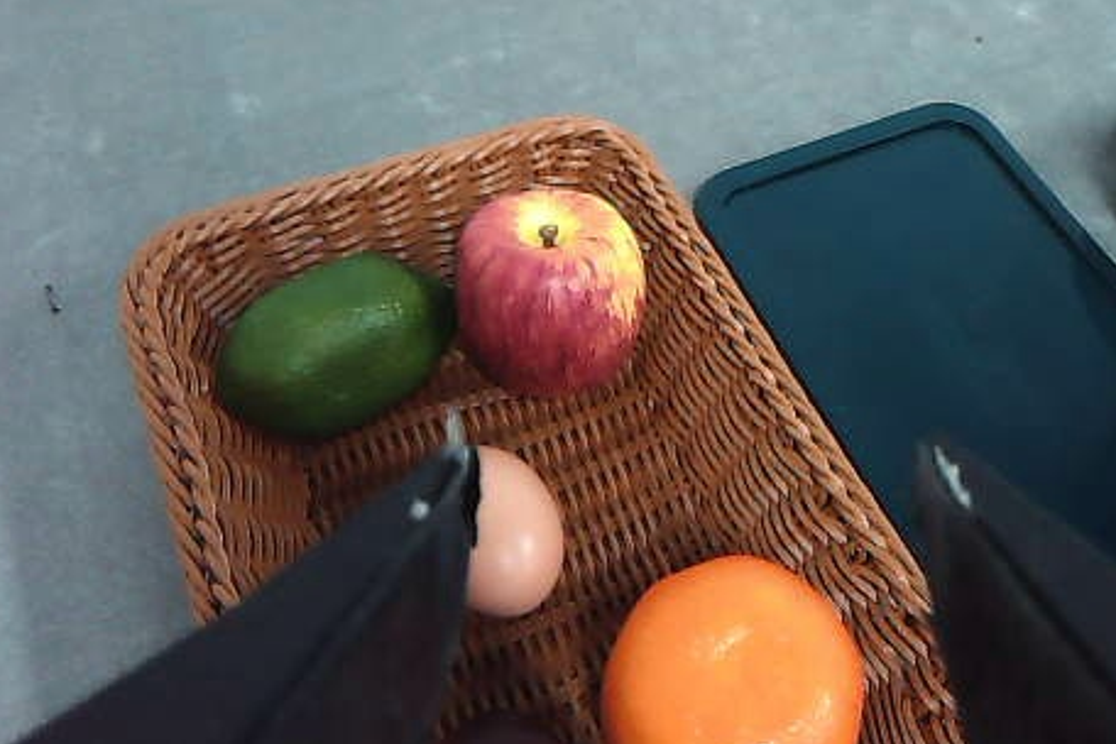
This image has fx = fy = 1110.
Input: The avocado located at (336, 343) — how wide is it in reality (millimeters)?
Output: 57 millimeters
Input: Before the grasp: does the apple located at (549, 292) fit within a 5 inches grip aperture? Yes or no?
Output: yes
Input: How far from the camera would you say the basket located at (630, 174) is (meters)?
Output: 0.450 meters
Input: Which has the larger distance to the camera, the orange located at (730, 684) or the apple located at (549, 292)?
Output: the apple
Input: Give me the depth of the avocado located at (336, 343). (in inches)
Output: 15.1 inches
